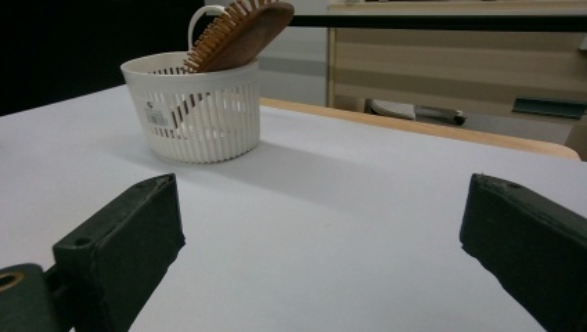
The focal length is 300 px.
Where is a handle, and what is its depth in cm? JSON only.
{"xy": [193, 22], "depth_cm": 37.5}
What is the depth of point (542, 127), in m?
1.76
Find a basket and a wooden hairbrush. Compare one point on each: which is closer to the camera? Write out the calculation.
Basket: at (197, 107), depth ≈ 30.2 cm
Wooden hairbrush: at (236, 38), depth ≈ 26.1 cm
Comparison: 26.1 < 30.2
Closer to the camera: wooden hairbrush
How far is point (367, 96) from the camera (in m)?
1.49
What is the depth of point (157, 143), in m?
0.34
